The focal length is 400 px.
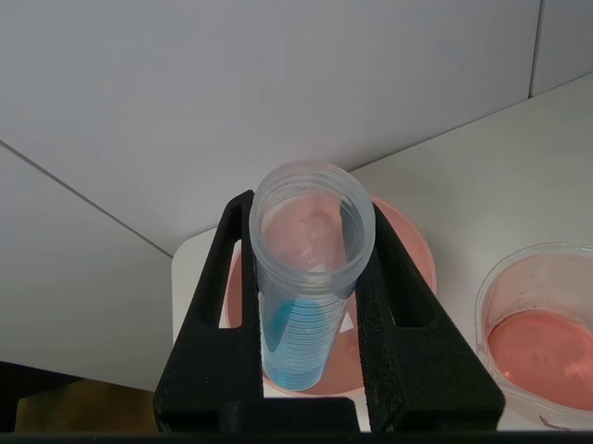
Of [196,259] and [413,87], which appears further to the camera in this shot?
[196,259]

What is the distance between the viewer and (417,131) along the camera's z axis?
379 millimetres

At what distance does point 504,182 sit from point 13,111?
0.385 metres

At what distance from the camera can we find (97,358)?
2.245 feet

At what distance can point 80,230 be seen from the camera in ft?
1.268

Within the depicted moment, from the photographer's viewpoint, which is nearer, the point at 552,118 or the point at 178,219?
the point at 552,118

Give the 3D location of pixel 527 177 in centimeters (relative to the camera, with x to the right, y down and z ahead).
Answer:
(18.9, -3.6, 34.0)

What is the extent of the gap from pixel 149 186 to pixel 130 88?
108mm

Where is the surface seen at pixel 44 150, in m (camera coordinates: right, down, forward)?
(-0.199, -0.057, 0.298)

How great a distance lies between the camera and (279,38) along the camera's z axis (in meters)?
0.271

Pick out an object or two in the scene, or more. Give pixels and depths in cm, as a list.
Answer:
- container [495,290]: 22.4 cm
- pink bowl [420,246]: 26.5 cm

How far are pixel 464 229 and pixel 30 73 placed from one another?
34.2 centimetres

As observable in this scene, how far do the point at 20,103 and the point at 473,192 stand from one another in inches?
14.13

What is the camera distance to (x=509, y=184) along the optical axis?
34.3cm

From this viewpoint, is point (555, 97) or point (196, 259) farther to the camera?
point (196, 259)

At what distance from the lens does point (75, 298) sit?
49.4cm

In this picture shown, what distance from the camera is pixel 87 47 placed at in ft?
0.800

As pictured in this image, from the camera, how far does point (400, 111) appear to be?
355mm
